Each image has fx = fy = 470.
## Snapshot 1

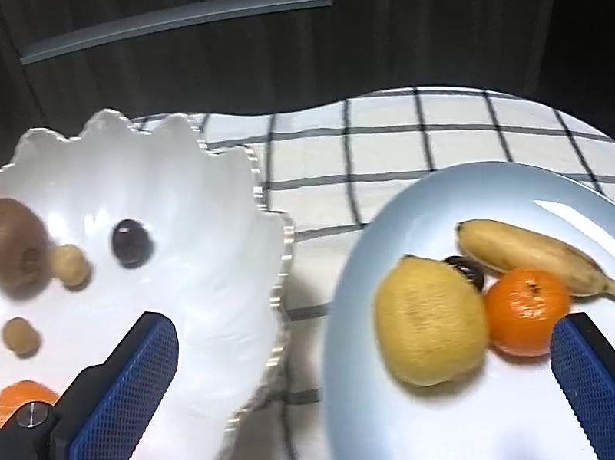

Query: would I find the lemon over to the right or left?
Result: Right
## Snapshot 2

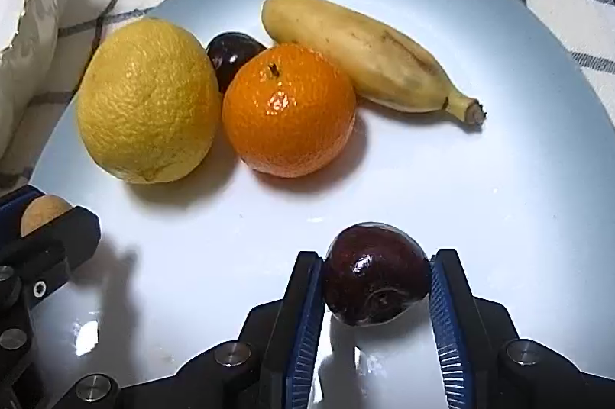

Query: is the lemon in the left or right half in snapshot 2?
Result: Left
